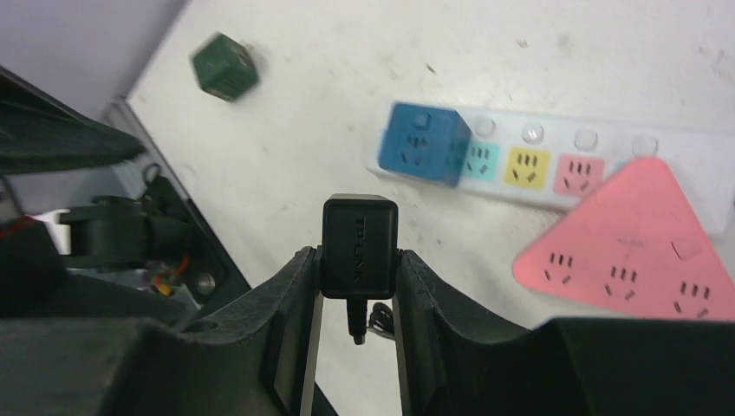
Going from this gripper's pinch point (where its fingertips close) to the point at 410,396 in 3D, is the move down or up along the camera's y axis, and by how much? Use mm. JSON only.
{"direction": "down", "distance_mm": 34}

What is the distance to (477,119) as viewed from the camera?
13.94 inches

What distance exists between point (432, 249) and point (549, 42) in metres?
0.231

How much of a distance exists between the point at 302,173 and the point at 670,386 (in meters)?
0.453

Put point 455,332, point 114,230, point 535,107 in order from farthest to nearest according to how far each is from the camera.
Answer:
point 114,230
point 535,107
point 455,332

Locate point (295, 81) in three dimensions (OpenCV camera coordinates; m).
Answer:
(-0.089, -0.161, 0.482)

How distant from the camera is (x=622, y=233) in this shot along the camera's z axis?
273 millimetres

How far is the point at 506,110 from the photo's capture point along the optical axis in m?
0.370

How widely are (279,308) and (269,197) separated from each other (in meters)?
0.418

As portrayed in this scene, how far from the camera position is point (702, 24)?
30.8 cm

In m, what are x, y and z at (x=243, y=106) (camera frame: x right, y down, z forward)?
(-0.166, -0.139, 0.516)

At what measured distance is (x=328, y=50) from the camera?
46.2cm

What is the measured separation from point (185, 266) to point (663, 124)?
0.575m

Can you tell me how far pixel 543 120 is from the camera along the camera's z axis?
12.93 inches

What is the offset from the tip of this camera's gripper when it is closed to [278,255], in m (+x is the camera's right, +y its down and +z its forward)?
(-0.106, 0.042, 0.327)

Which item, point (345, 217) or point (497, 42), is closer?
point (345, 217)

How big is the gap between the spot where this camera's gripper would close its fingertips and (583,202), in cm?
22.2

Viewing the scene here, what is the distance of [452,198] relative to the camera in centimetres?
38.7

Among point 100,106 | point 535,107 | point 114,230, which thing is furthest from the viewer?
point 100,106

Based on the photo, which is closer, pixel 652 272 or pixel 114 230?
pixel 652 272

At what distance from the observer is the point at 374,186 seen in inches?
16.76

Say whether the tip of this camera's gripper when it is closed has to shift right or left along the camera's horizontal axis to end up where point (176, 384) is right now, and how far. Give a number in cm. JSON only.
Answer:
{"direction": "left", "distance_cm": 1.8}

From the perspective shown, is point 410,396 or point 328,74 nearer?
point 410,396

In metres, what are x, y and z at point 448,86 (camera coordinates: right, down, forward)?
(0.089, -0.128, 0.396)

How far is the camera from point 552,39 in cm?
35.6

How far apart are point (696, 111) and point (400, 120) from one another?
0.800 feet

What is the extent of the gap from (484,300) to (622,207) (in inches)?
5.90
